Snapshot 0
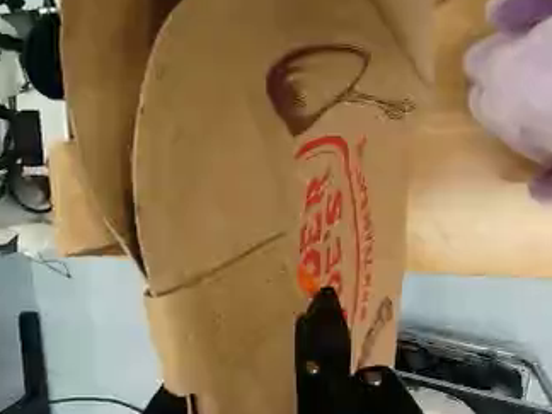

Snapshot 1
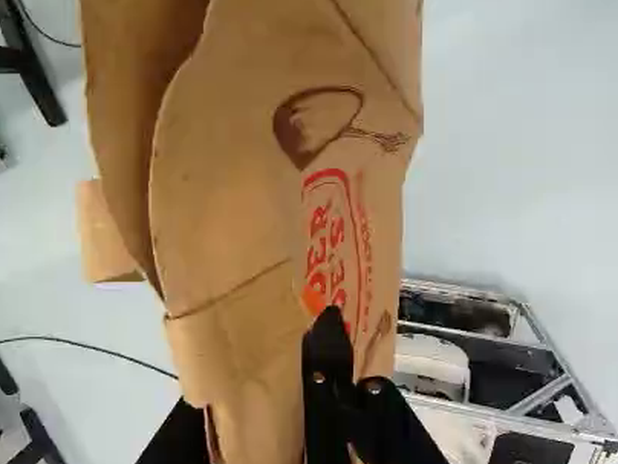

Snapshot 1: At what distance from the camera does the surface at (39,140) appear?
133.2 cm
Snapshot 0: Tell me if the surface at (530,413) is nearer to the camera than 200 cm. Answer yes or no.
yes
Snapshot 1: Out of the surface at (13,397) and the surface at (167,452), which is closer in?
the surface at (167,452)
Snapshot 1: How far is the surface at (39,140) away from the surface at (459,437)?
162.2 cm
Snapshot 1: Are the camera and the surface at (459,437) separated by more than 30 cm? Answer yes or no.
yes
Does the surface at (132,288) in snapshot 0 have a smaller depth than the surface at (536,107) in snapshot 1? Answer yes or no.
no
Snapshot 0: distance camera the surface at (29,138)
90.6 cm
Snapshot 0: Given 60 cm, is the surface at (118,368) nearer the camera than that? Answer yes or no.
no
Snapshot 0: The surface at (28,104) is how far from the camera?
89.4 cm
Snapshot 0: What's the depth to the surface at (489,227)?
47.7 cm
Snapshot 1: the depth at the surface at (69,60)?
120.7 cm
